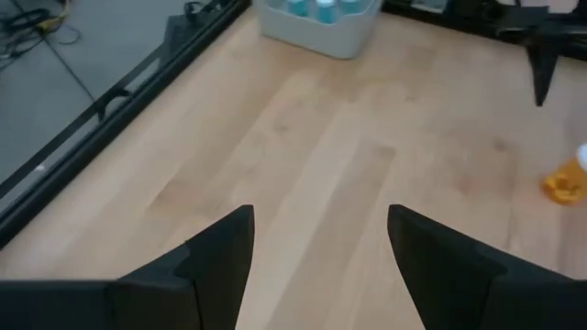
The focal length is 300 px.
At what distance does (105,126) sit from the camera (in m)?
0.39

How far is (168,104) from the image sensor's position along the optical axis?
0.43m

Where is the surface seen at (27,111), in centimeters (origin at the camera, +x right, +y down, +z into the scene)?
(-146.5, -30.8, 160.0)

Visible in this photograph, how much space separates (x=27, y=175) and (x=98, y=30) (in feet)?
3.69

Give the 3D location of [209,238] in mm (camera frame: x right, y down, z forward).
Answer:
(-23, 19, 78)

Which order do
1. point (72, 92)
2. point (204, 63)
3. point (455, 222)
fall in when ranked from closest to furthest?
point (455, 222)
point (204, 63)
point (72, 92)

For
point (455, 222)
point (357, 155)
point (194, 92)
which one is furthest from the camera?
point (194, 92)

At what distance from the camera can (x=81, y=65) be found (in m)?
1.79

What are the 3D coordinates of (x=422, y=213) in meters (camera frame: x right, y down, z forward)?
(0.142, 0.051, 0.333)

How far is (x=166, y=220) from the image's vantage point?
336 mm

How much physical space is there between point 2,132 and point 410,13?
6.562 feet

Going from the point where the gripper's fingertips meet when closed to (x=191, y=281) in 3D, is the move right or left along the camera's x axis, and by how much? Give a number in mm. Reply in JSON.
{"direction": "left", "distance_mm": 31}

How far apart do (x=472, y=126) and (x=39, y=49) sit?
2.50 m

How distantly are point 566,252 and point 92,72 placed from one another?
218.6 centimetres

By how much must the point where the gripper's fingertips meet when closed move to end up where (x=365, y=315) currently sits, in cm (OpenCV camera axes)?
(5.6, 12.1, 17.0)

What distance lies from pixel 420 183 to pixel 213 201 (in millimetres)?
246

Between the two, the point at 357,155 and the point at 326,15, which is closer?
the point at 357,155

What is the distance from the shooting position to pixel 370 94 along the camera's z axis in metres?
0.43

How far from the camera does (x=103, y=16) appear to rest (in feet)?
6.73

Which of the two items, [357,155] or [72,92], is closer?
[357,155]

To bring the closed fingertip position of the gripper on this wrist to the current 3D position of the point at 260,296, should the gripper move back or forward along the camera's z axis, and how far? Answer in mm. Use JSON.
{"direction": "forward", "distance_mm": 182}

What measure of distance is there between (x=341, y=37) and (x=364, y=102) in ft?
0.34

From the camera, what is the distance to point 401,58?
18.44 inches

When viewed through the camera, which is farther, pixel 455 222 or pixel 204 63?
pixel 204 63

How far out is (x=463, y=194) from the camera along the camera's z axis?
1.125 ft

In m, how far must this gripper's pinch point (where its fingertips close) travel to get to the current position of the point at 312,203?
0.23

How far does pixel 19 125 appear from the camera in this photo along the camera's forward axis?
1.55 m
